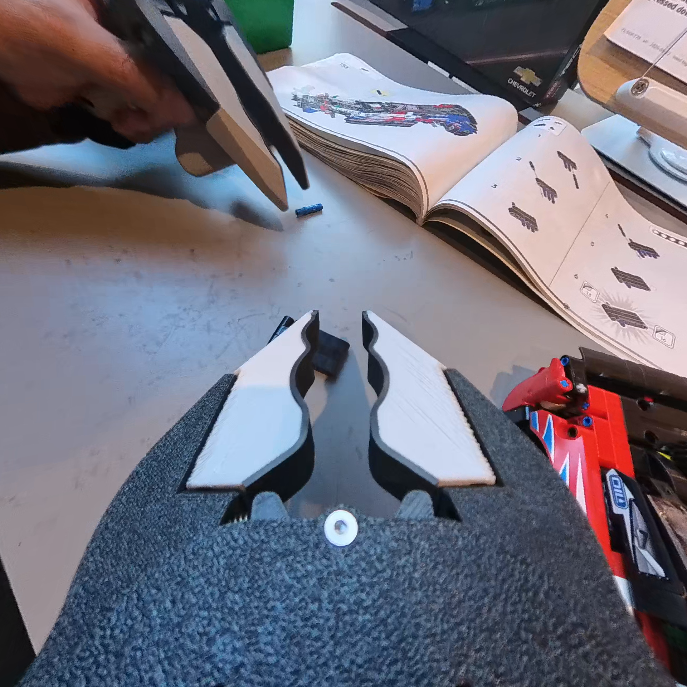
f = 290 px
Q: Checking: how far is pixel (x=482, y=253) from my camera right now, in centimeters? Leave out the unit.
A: 24.9
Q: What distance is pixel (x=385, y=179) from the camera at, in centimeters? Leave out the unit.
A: 24.8
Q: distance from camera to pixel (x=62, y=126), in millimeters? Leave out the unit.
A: 201
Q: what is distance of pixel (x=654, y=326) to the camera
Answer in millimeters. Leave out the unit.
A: 233
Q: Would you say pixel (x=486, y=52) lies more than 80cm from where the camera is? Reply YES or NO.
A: NO
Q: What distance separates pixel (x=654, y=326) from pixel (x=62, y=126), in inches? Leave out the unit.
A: 18.5
